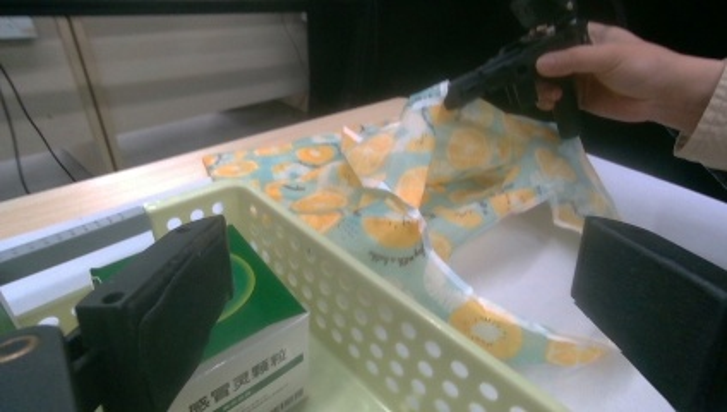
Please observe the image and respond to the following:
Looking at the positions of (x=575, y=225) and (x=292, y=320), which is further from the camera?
(x=575, y=225)

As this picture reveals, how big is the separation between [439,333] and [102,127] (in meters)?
1.52

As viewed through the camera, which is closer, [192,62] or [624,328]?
[624,328]

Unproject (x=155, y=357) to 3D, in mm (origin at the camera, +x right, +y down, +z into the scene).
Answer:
(-35, 26, 63)

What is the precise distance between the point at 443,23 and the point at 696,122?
0.99 m

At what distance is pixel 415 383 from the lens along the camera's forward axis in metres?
0.20

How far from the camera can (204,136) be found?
72.07 inches

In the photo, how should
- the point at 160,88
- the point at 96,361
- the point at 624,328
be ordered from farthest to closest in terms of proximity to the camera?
1. the point at 160,88
2. the point at 624,328
3. the point at 96,361

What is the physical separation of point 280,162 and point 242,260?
0.25 m

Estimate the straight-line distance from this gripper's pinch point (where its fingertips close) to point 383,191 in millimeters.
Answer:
209

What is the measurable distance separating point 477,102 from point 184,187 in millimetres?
319

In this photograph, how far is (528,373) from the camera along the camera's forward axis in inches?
9.98

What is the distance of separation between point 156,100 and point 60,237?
143.2cm

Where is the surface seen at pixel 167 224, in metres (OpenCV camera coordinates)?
(-0.124, 0.011, 0.234)

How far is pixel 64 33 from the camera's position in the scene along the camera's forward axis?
1120 mm

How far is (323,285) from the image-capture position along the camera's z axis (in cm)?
23.0

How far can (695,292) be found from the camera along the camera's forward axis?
64 mm

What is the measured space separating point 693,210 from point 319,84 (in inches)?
53.26

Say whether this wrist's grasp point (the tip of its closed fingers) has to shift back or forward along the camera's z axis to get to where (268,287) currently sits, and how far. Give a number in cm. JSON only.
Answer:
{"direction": "forward", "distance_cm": 7.3}

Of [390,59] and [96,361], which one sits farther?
[390,59]

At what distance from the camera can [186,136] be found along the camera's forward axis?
5.929 feet

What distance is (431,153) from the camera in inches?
13.96

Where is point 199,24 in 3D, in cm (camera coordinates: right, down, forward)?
(-62.3, -68.8, 140.3)

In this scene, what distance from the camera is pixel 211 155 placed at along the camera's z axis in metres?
0.48

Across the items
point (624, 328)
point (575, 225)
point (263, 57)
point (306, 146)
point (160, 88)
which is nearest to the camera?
point (624, 328)

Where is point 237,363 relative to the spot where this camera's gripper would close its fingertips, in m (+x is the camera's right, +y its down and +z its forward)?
(-0.064, 0.061, 0.048)

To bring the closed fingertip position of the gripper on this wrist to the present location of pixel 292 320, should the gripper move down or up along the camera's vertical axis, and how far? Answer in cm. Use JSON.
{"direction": "down", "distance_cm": 4.6}
